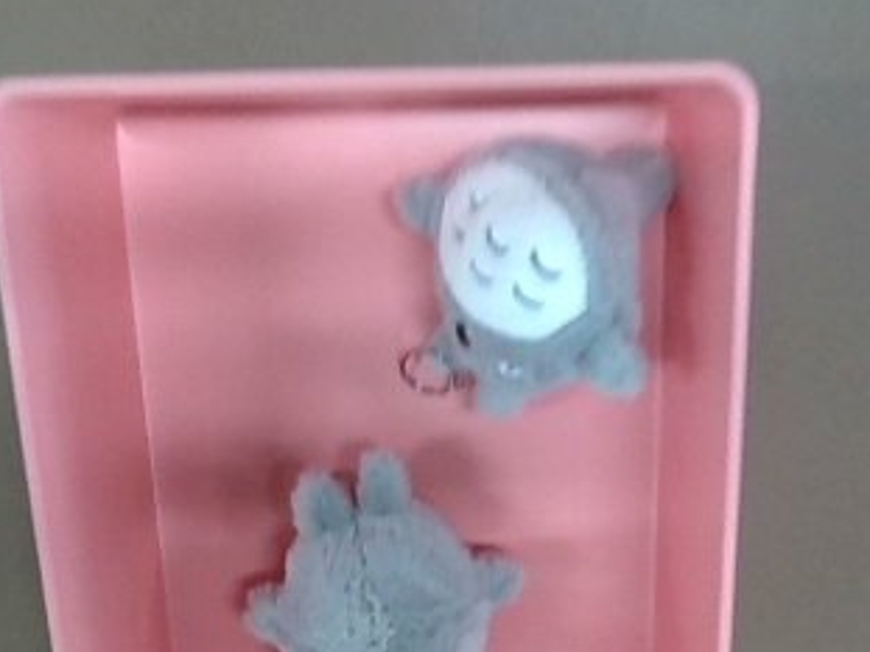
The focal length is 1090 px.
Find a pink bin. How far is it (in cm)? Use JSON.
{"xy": [214, 281], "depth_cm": 44.3}
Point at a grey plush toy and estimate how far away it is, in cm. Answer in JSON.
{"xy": [376, 617], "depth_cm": 41.2}
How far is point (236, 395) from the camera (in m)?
0.46
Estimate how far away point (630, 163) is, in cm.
41.1
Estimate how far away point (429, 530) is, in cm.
43.3
